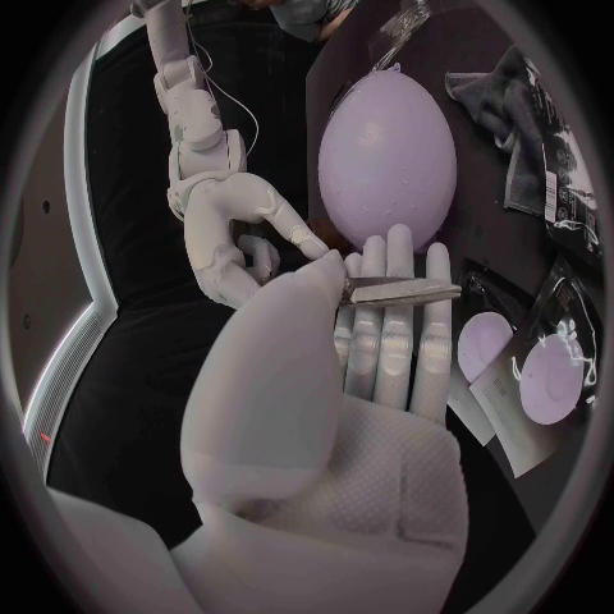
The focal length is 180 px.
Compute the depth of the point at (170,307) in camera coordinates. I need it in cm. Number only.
99.9
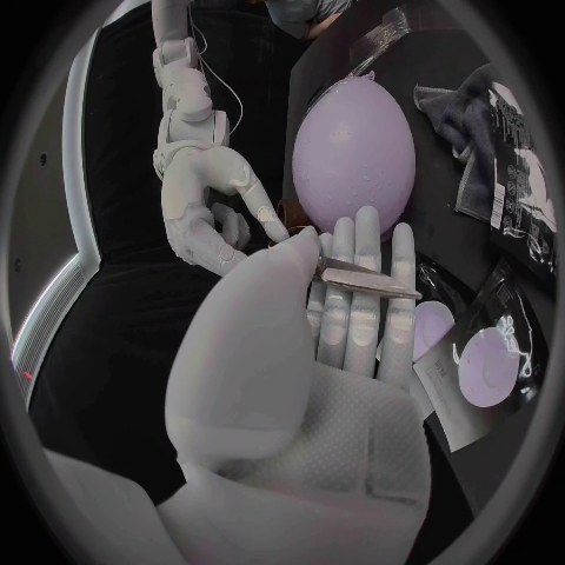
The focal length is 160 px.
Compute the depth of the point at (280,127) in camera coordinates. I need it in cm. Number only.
101.0
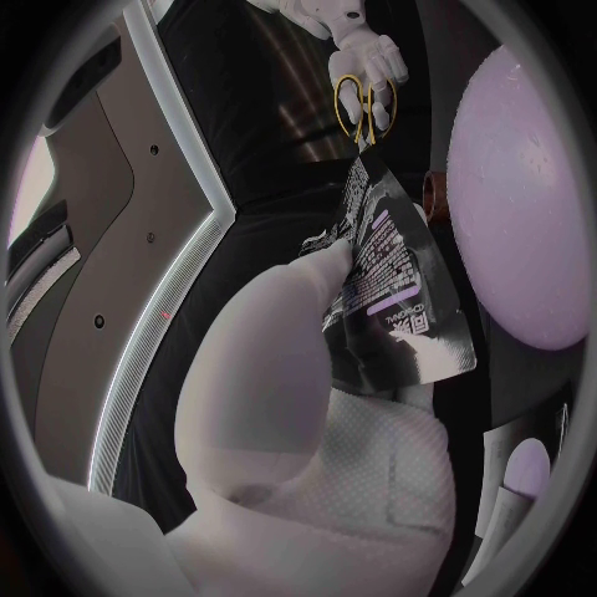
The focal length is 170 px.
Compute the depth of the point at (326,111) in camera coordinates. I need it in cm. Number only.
77.9
